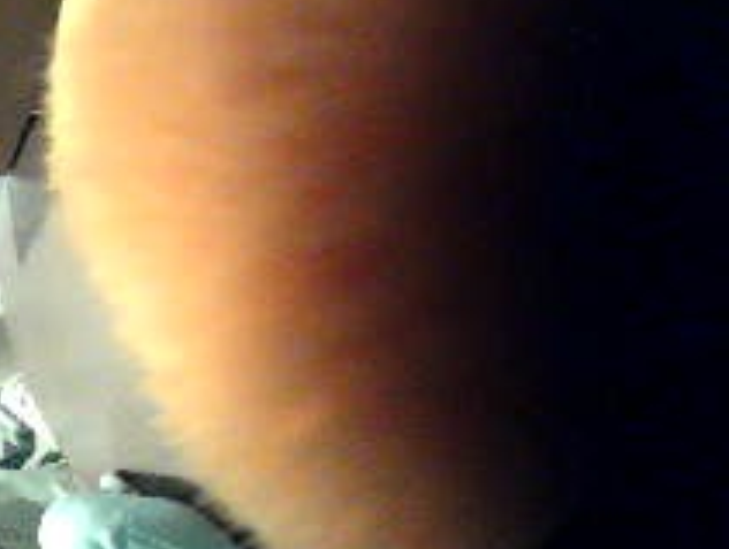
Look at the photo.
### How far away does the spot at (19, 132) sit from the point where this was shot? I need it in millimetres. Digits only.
70

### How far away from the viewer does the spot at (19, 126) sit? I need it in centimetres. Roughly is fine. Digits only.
7

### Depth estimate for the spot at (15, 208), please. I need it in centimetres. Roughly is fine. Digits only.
10

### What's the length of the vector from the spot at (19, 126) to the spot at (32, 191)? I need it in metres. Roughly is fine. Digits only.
0.07

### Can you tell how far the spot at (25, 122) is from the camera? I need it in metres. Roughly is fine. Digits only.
0.07

